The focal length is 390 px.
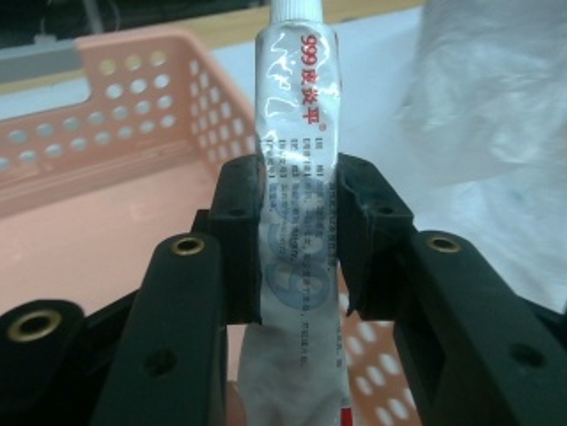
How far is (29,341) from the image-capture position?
5.6 centimetres

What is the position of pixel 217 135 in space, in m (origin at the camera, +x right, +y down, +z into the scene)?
(-0.041, -0.047, 0.236)

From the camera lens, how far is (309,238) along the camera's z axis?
0.318ft

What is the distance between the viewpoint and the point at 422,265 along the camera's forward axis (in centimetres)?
7.3

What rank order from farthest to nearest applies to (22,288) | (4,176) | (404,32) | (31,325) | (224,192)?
1. (404,32)
2. (4,176)
3. (22,288)
4. (224,192)
5. (31,325)

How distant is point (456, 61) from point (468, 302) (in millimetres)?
404

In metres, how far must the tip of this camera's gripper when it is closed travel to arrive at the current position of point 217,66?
0.136

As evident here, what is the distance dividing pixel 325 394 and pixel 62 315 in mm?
57

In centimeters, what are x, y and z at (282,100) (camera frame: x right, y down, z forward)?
(0.0, -2.8, 9.5)

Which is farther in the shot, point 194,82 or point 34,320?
point 194,82

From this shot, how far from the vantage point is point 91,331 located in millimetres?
65

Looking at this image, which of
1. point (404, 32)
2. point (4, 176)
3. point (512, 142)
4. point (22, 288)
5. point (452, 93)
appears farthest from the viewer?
point (404, 32)

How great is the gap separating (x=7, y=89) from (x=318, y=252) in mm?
311

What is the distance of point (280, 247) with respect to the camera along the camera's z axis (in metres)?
0.097

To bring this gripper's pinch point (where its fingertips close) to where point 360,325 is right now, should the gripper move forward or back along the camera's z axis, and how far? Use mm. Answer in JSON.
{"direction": "forward", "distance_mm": 56}

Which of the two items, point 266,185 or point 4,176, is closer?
point 266,185

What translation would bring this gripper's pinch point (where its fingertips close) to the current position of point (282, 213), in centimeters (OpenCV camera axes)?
(-0.3, 0.5, -1.0)

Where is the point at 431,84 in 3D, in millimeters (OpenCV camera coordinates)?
(141, -123, 369)

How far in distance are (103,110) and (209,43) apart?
188mm

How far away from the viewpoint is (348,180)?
9.2 cm

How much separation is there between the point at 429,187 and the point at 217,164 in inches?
6.25

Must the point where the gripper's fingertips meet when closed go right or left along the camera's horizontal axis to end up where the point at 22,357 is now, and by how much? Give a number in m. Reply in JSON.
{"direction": "left", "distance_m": 0.039}

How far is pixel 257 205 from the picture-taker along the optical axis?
9.0 centimetres

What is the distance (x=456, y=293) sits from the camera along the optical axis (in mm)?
64

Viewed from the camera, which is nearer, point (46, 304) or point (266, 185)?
point (46, 304)

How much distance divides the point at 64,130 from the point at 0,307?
0.354 feet

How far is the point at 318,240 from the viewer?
0.318 feet
